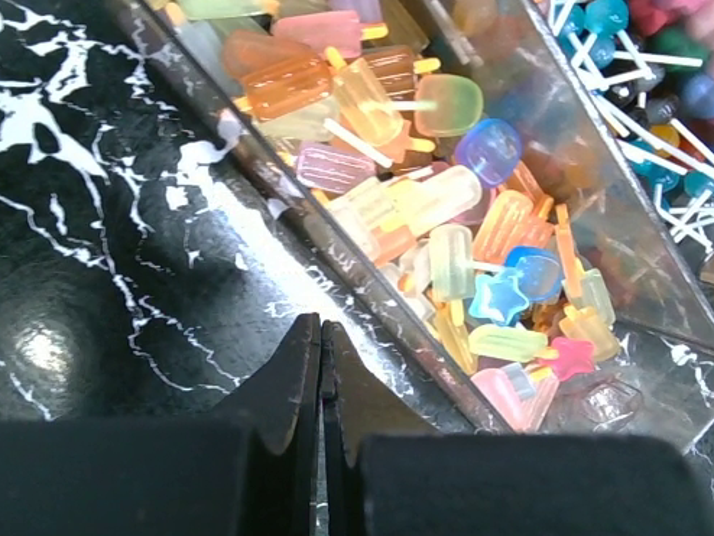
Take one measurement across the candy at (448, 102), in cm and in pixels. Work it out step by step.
Real span ≈ 2.1 cm
Edge pixels: (448, 74), (448, 137)
Span in pixels = 137 - 74 = 63 px
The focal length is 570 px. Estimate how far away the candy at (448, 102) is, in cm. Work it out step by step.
Distance from the camera = focal length * real span / span in pixels = 570 * 2.1 / 63 = 19.0 cm
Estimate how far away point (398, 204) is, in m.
0.189
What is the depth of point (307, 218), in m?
0.183
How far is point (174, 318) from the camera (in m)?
0.189
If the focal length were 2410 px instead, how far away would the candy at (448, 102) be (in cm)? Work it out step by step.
Distance from the camera = focal length * real span / span in pixels = 2410 * 2.1 / 63 = 80.3 cm
